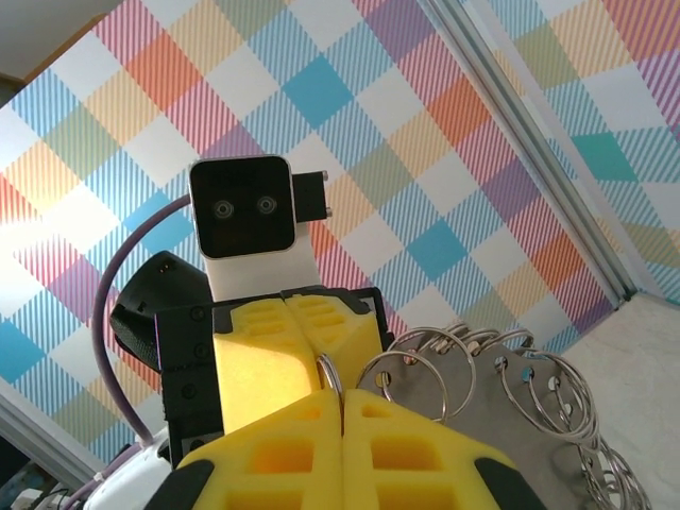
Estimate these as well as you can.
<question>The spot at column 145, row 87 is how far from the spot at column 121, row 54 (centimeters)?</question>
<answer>A string stretched from the spot at column 121, row 54 to the spot at column 145, row 87 would measure 5.7 cm.</answer>
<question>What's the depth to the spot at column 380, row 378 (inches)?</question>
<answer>The depth of the spot at column 380, row 378 is 4.6 in.</answer>
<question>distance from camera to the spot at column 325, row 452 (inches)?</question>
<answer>Seen from the camera, the spot at column 325, row 452 lies at a depth of 2.6 in.</answer>
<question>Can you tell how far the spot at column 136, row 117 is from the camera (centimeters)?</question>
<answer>Looking through the camera, the spot at column 136, row 117 is about 66.6 cm away.</answer>
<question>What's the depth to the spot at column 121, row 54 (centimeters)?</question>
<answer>The z-distance from the camera to the spot at column 121, row 54 is 64.5 cm.</answer>
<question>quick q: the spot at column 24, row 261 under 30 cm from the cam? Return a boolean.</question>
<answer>false</answer>
